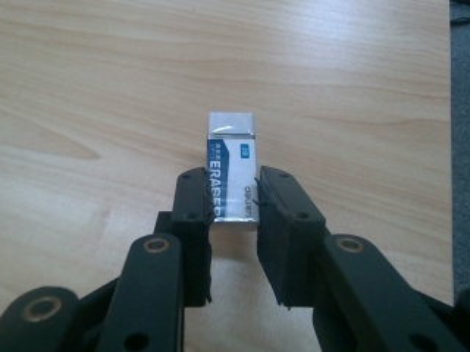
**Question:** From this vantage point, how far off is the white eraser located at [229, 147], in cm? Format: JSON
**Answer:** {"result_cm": 10.1}

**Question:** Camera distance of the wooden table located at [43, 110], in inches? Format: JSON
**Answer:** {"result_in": 6.1}

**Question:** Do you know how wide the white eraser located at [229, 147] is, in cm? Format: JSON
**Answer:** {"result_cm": 1.5}

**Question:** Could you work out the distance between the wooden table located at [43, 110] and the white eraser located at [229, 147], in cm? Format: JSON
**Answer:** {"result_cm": 10.5}

